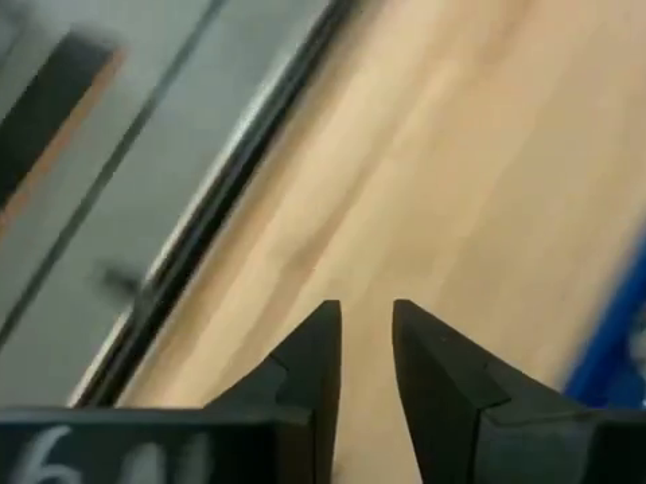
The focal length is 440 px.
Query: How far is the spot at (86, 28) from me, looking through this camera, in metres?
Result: ~2.208 meters
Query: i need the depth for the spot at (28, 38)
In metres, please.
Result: ~2.380 meters
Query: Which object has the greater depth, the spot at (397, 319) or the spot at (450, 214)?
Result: the spot at (450, 214)
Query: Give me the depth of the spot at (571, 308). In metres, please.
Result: ~0.266 meters
